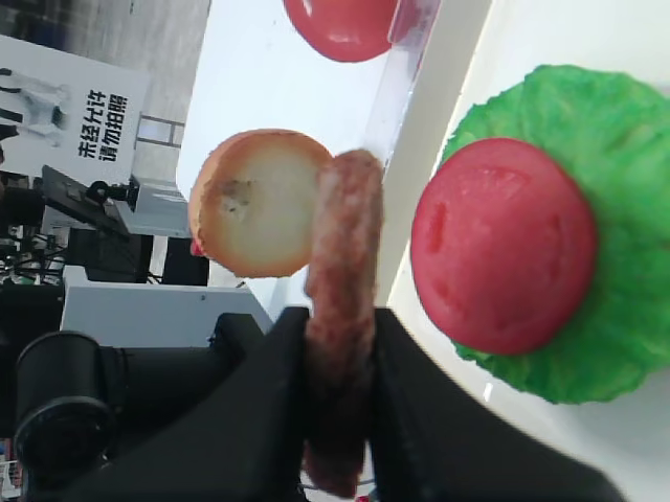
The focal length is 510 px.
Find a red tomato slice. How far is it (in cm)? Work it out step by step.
Location: (503, 246)
Edges: (431, 320), (568, 176)
Span in pixels = √((568 - 431)² + (320 - 176)²) = 199 px
Actual span ≈ 7.8 cm
Depth = focal length · actual span / span in pixels = 510 · 7.8 / 199 = 20.0 cm
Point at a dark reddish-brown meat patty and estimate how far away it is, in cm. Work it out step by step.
Location: (343, 271)
Edges: (307, 321), (374, 324)
Span in pixels = √((374 - 307)² + (324 - 321)²) = 67 px
Actual span ≈ 1.3 cm
Depth = focal length · actual span / span in pixels = 510 · 1.3 / 67 = 9.9 cm
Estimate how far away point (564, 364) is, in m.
0.181
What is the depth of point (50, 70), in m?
2.280
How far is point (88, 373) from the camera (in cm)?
38.4
